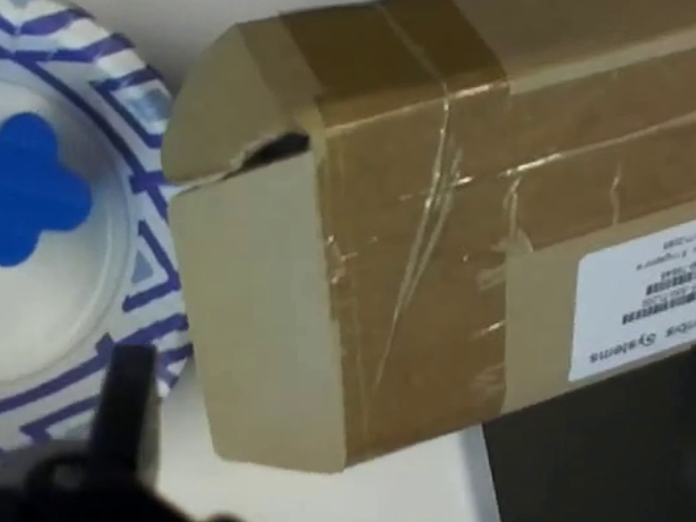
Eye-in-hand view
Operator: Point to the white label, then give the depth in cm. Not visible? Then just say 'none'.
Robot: (x=682, y=288), 33 centimetres
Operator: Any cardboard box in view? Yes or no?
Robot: yes
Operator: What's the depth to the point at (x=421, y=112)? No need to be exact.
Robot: 26 centimetres
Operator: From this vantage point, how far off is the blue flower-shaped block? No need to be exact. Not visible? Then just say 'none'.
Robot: 27 centimetres
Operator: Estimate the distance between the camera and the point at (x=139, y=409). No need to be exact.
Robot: 13 centimetres
